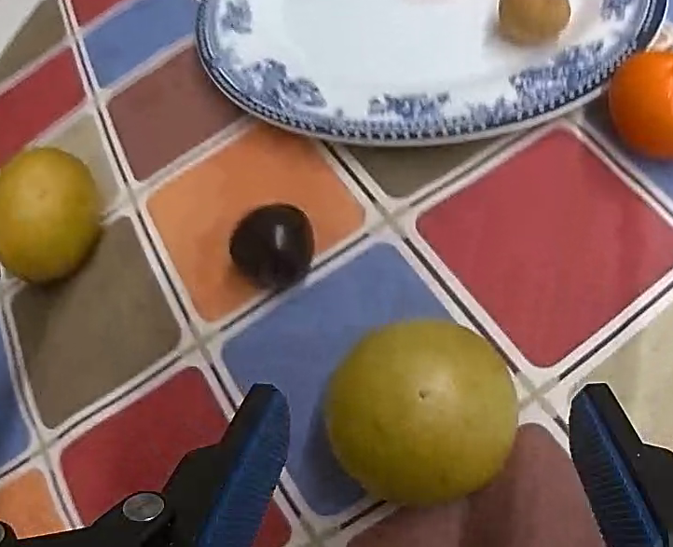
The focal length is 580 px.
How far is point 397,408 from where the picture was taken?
0.403 feet

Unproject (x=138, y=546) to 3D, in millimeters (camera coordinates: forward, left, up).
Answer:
(73, 30, -39)

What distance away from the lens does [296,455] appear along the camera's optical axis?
0.541ft

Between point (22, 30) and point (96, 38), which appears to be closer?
point (96, 38)

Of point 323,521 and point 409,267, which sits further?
point 409,267

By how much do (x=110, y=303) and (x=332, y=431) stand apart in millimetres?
112

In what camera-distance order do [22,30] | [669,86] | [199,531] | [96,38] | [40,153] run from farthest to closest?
[22,30] > [96,38] > [40,153] > [669,86] > [199,531]

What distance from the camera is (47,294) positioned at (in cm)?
21.5

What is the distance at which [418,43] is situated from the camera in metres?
0.221

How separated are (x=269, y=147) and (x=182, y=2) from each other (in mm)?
131

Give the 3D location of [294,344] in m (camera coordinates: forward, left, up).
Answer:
(0.181, 0.014, -0.022)

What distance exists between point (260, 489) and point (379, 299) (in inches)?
3.49

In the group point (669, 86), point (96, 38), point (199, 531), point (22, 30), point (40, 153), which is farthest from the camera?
point (22, 30)

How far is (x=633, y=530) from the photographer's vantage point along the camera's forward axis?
7.4 cm

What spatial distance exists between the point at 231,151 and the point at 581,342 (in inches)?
5.81

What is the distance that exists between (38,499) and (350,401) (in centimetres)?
13.4

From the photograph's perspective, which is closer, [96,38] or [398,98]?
[398,98]

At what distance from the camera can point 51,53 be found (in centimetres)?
29.5

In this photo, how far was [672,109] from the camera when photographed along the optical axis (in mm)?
152

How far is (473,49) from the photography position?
0.212m

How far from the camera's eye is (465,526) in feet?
0.475

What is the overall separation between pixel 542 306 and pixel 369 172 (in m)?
0.077

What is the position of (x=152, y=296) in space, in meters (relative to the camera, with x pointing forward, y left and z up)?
(0.201, 0.067, -0.009)
